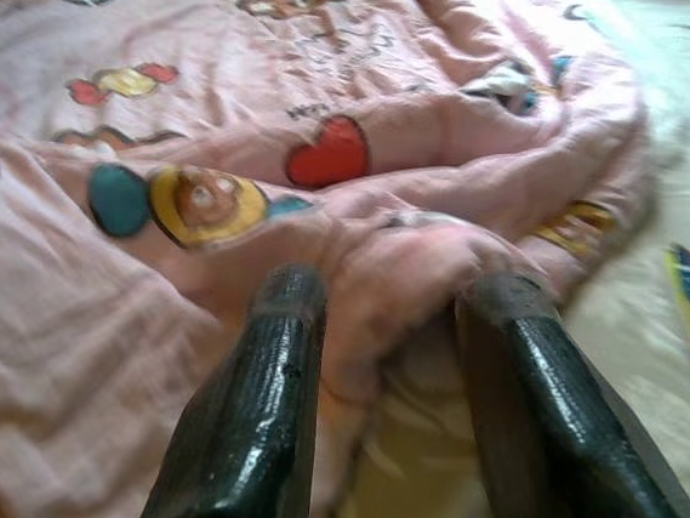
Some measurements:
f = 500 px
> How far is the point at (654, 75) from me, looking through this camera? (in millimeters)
From the lens, the point at (654, 75) is about 627mm away.
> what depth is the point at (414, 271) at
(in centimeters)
Seen from the camera, the point at (414, 271) lies at a depth of 24.2cm.
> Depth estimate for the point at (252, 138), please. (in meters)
From where the picture was taken, the point at (252, 138) is about 0.376m away.
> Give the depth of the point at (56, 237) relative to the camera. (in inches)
The depth of the point at (56, 237) is 10.1in.
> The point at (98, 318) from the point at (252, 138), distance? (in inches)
Measured point to point, the point at (98, 318) and the point at (252, 138) are 7.3in apart.
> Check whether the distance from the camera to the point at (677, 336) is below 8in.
no
